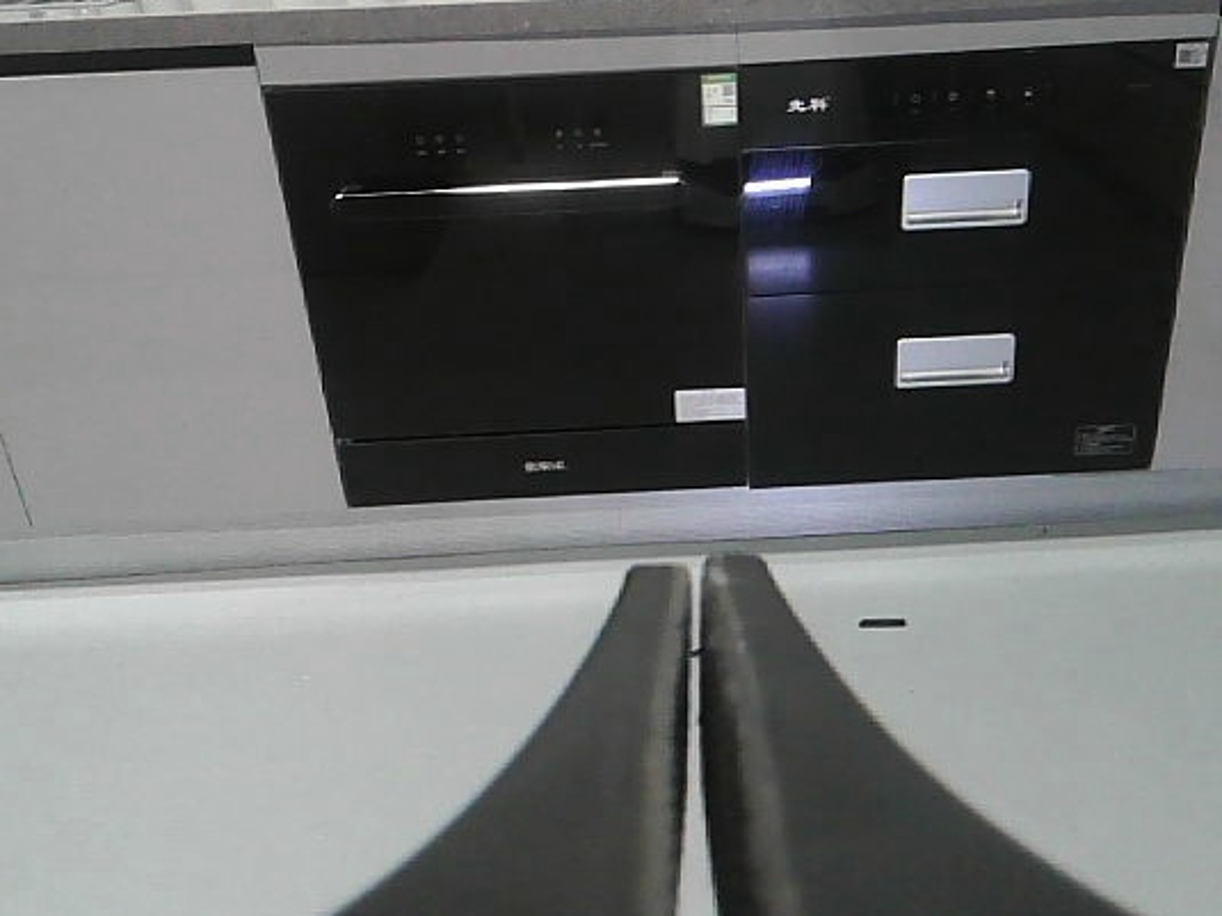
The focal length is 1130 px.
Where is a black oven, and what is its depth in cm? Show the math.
Location: (517, 243)
Edge pixels: (306, 296), (739, 277)
Span in the image = sqrt((739 - 306)^2 + (296 - 277)^2) = 433 px
Actual span: about 57.1 cm
Depth = focal length * actual span / span in the image = 1130 * 57.1 / 433 = 149.0 cm
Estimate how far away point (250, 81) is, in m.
1.377
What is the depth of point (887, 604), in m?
1.571
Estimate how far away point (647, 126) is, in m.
1.420
